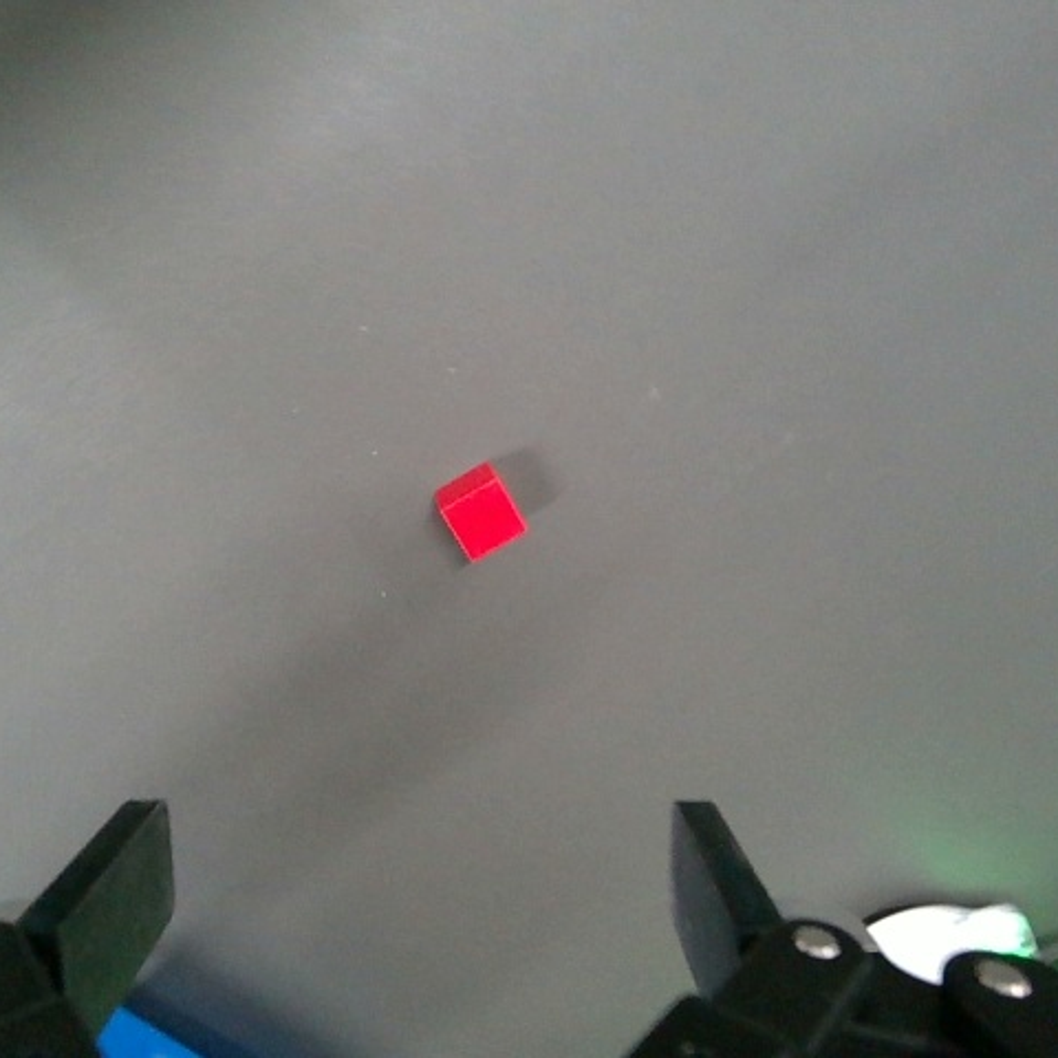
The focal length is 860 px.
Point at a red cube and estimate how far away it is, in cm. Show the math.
Position in the image: (477, 505)
Edge pixels: (459, 477), (499, 545)
Apparent span = sqrt((499 - 459)**2 + (545 - 477)**2) = 79 px
Real span ~ 4.4 cm
Depth = focal length * real span / apparent span = 860 * 4.4 / 79 = 47.9 cm
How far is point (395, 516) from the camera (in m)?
0.49
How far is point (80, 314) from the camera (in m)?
0.43
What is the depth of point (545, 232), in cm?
44.8
